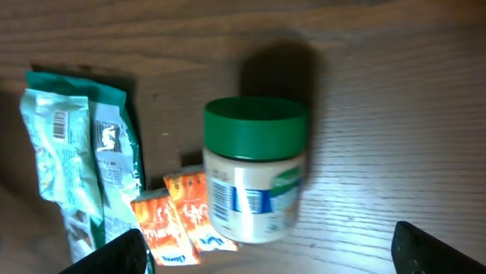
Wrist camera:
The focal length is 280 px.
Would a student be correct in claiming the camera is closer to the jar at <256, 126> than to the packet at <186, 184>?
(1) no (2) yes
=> 2
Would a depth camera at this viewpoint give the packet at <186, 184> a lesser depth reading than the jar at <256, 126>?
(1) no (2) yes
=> 1
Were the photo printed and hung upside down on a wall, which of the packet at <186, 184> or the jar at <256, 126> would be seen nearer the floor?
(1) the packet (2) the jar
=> 2
